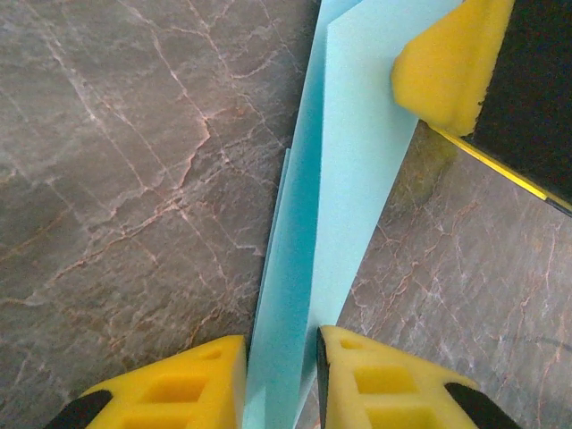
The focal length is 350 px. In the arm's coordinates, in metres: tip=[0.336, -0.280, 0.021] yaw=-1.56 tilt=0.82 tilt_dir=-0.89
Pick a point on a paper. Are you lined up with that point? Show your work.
Paper: at (352, 134)
Spot straight below the gripper: (270, 339)
Error right in the image ~ 0.031 m
Error up in the image ~ 0.061 m
Image right, in the arm's axes = (cos(yaw), sin(yaw)) = (cos(-1.56), sin(-1.56)) = (0.011, -1.000)
Image up, in the arm's axes = (-sin(yaw), cos(yaw)) = (1.000, 0.011)
Move = error right * image right + error up * image up = 0.031 * (0.011, -1.000) + 0.061 * (1.000, 0.011) = (0.061, -0.030) m
Goal = tip + move = (0.336, -0.280) + (0.061, -0.030) = (0.397, -0.310) m
Distance to move = sqrt(0.061**2 + (-0.030)**2) = 0.068 m
Lined up (within 0.02 m)? 0.068 >= 0.02, so no
